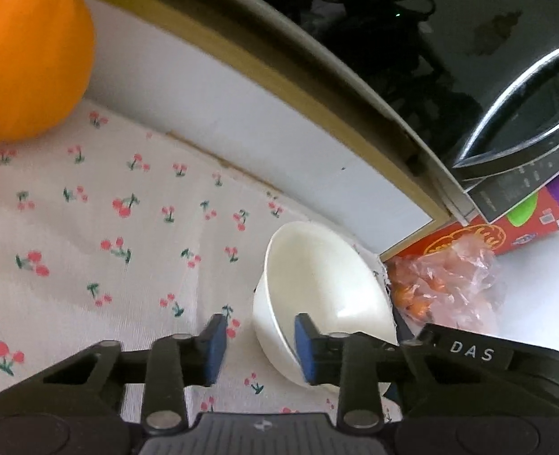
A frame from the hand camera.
Question: How far off is the spot at pixel <71, 336> from whoever took this picture?
[A] 6 centimetres [B] 12 centimetres
Answer: B

Question: I'd like the distance from the camera to the large orange fruit at <17, 55>.
[A] 44 centimetres [B] 20 centimetres [C] 9 centimetres
Answer: C

Question: The white panel at <246, 117>: more than 10 centimetres from the lens or not?
[A] Yes [B] No
Answer: A

Question: How big is the depth gap between the white bowl at <322, 293> and the cherry-print cloth at <53, 244>?
[A] 35 centimetres [B] 8 centimetres [C] 4 centimetres [D] 17 centimetres
Answer: B

Question: For the glossy black appliance at <466, 28> and the spot at pixel <423, 286>, which is farther from the camera?
[A] the spot at pixel <423, 286> [B] the glossy black appliance at <466, 28>
Answer: A

Question: the depth at the spot at pixel <420, 35>?
[A] 5 centimetres [B] 2 centimetres [C] 17 centimetres [D] 9 centimetres
Answer: C

